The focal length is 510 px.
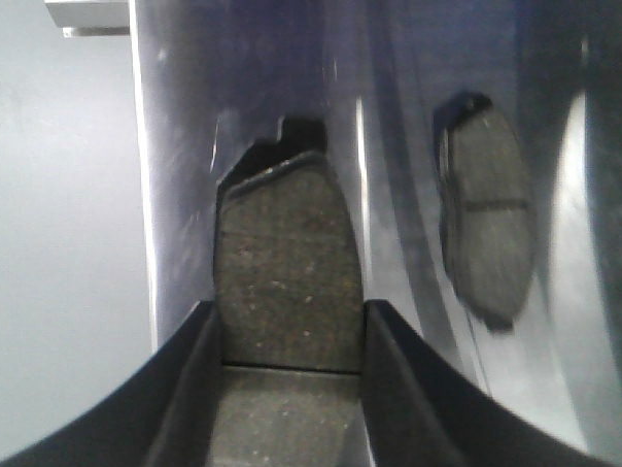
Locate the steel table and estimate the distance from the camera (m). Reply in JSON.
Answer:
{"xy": [255, 66], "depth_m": 0.254}

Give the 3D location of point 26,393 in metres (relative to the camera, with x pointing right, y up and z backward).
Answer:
(-0.524, -0.293, -0.934)

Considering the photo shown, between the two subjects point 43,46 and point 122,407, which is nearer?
point 122,407

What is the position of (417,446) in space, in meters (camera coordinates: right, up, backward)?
(0.015, -0.031, -0.076)

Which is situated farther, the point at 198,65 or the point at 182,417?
the point at 198,65

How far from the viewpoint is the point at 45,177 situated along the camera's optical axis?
3.008ft

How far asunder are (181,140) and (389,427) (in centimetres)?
19.1

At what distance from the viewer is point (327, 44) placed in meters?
0.259

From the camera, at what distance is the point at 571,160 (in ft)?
0.873

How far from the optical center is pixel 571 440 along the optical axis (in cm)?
25.4

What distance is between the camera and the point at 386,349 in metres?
0.099

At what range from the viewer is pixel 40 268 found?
92.6 cm

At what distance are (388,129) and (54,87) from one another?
2.837ft

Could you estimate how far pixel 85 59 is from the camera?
36.22 inches

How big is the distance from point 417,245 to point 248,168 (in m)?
0.092

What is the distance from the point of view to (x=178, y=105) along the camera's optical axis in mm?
249

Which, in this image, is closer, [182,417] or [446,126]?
[182,417]
